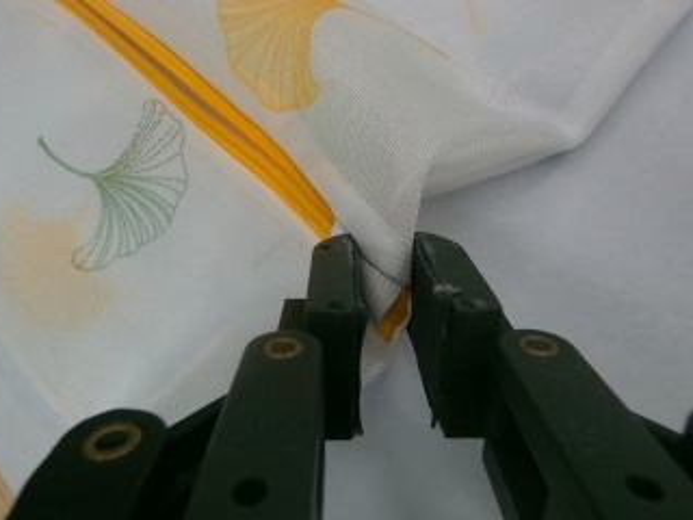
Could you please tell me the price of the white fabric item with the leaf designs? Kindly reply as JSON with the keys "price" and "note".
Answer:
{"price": null, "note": "The price cannot be told from the photo."}
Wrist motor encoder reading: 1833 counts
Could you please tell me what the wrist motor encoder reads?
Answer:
The wrist motor encoder reads 1833 counts.
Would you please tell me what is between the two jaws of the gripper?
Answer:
A fold of the white fabric is between the gripper's jaws.
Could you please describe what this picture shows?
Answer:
A dark gripper is pinching a white mesh fabric item with a yellow-orange zipper and printed leaf designs, which lies on a plain pale surface.
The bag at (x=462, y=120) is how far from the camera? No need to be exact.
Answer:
4 inches
